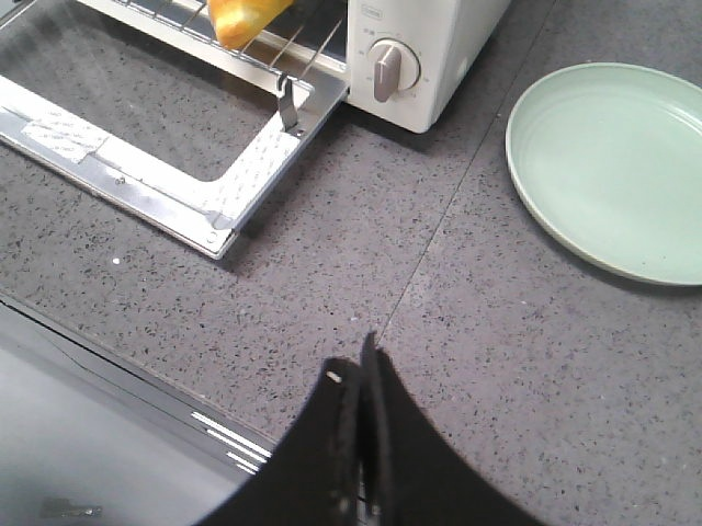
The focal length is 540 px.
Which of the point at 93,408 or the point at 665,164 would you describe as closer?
the point at 665,164

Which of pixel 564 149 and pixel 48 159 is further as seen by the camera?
pixel 564 149

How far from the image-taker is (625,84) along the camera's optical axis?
0.44 metres

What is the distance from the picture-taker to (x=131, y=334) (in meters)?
0.33

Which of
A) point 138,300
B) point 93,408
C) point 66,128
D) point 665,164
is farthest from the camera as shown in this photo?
point 93,408

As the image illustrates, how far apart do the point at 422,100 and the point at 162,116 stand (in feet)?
0.66

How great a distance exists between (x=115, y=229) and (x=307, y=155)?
146 mm

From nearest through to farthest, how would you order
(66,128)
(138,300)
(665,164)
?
(138,300)
(66,128)
(665,164)

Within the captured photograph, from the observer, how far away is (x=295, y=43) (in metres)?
0.41

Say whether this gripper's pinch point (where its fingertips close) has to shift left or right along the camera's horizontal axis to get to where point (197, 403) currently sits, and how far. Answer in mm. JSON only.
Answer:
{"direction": "left", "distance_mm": 91}

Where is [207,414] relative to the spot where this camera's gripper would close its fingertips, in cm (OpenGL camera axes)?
(-8.6, -6.6, -20.6)

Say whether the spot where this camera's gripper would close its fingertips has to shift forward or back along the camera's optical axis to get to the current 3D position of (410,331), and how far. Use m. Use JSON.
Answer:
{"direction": "forward", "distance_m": 0.227}

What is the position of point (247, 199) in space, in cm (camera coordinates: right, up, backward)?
(-6.3, 3.2, -33.9)

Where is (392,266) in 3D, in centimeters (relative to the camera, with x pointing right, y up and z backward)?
(3.0, -1.1, -36.6)

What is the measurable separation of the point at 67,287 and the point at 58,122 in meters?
0.12

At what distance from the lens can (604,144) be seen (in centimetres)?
42.5

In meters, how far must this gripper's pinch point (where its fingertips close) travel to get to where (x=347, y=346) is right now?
0.22

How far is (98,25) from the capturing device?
0.47 metres

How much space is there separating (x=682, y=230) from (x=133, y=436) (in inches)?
38.90

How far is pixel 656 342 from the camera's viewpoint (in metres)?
0.35

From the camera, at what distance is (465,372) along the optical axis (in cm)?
33.2

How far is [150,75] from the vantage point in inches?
17.40

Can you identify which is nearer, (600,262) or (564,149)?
(600,262)

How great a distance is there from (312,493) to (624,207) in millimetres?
392

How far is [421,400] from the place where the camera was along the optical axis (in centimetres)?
32.2

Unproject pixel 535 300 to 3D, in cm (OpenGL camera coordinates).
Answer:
(12.4, -3.3, -35.9)

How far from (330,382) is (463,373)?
0.25 meters
